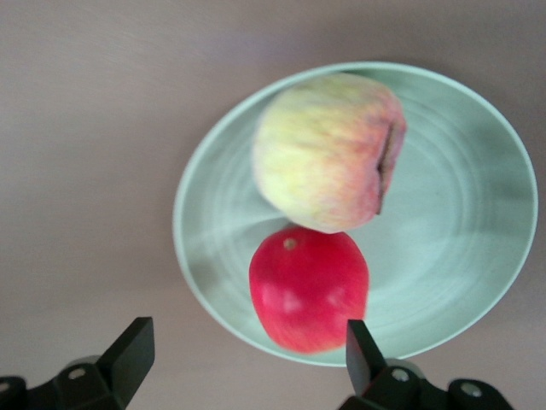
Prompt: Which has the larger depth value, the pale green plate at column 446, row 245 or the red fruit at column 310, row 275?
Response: The pale green plate.

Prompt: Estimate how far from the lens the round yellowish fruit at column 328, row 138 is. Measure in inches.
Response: ~5.3 in.

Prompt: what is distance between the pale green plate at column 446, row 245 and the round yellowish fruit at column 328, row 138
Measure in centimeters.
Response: ~14.7 cm.

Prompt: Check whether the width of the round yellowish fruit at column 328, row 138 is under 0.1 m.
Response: Yes.

